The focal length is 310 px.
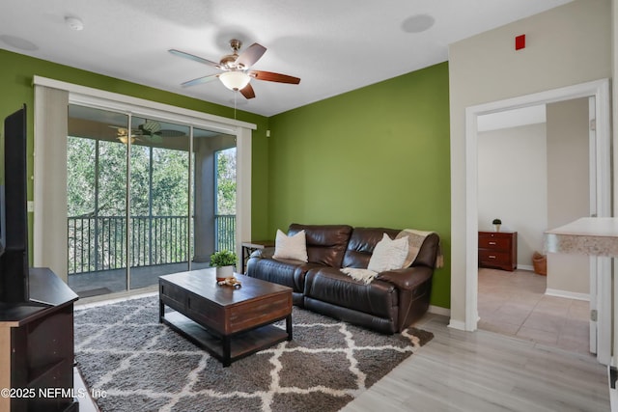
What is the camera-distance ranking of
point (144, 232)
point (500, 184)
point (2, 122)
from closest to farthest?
1. point (2, 122)
2. point (144, 232)
3. point (500, 184)

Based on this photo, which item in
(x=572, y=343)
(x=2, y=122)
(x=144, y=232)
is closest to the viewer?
(x=572, y=343)

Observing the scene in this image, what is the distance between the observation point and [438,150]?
11.3ft

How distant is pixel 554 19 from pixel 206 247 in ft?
16.0

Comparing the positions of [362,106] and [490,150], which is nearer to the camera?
[362,106]

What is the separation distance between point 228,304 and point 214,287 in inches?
20.1

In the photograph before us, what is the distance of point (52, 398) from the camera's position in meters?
1.57

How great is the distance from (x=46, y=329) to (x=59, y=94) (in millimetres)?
3034

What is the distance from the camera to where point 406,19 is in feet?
8.68

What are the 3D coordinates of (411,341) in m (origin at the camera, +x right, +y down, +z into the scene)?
(0.89, 1.17, 2.66)

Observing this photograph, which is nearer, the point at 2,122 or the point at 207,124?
the point at 2,122

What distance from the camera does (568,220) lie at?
13.1 feet

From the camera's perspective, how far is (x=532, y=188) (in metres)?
5.69

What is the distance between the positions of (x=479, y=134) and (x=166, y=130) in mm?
5884

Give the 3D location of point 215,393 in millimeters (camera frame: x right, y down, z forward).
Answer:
(-580, 1165, 1918)

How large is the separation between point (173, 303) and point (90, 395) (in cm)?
95

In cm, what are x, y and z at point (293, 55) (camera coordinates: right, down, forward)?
(-17, -162, 331)

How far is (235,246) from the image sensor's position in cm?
516

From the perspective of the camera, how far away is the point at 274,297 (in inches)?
100

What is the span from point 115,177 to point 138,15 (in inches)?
84.9

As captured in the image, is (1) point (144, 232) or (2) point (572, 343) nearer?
(2) point (572, 343)

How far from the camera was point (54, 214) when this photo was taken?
339 centimetres

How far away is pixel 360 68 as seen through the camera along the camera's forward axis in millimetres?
3615
